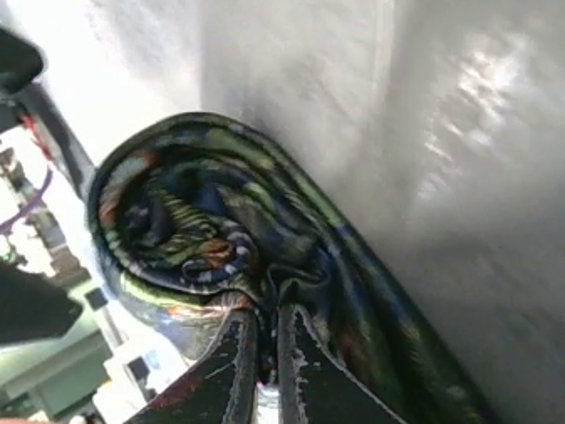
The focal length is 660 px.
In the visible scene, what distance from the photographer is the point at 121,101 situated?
0.250 m

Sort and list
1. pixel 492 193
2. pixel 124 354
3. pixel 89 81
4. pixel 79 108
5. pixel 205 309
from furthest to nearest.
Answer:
pixel 124 354 → pixel 79 108 → pixel 89 81 → pixel 205 309 → pixel 492 193

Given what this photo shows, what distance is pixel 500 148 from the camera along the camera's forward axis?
0.267 feet

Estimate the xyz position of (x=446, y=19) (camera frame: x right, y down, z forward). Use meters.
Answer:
(0.020, -0.023, 0.078)

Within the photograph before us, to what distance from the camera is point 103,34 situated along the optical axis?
0.224 m

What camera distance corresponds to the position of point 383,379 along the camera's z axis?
0.125 m

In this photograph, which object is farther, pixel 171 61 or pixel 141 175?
pixel 171 61

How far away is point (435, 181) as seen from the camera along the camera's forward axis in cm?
9.7

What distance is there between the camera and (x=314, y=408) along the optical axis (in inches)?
3.39

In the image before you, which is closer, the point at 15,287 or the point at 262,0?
the point at 262,0

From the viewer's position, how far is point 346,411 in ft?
0.278

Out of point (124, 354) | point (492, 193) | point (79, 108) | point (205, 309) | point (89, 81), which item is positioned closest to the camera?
point (492, 193)

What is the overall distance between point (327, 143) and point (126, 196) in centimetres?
4.8

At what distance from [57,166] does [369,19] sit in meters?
0.441

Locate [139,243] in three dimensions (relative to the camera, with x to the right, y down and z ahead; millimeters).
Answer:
(-30, 7, 138)

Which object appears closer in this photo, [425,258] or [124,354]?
[425,258]

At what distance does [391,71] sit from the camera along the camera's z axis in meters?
0.093

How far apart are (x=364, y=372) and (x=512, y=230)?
5.1 centimetres

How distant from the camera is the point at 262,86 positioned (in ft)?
0.439

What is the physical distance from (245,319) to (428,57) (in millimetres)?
65

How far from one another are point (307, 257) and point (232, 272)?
16 mm

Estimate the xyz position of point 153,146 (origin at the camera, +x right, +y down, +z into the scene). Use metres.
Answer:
(-0.029, -0.014, 0.146)

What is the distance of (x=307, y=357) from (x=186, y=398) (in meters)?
0.024
